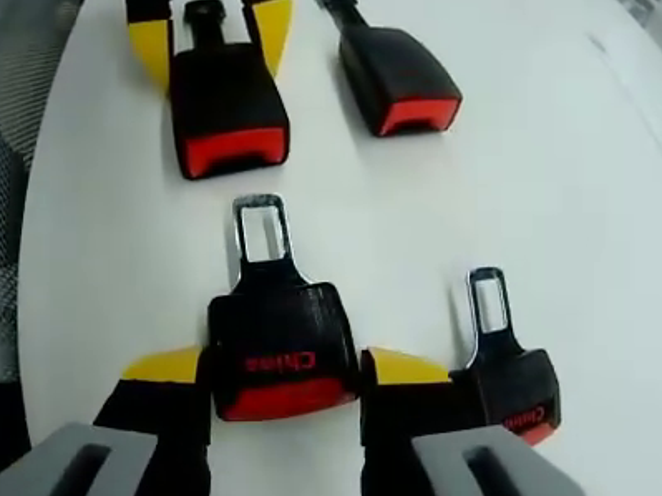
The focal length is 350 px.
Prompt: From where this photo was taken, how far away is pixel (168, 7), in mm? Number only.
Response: 126

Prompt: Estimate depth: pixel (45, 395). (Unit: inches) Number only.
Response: 4.1

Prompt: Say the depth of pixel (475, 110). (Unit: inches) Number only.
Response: 8.8

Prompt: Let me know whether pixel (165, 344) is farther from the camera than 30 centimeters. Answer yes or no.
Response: no

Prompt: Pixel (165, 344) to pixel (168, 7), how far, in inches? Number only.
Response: 6.1

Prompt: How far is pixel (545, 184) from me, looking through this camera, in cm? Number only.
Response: 21.4

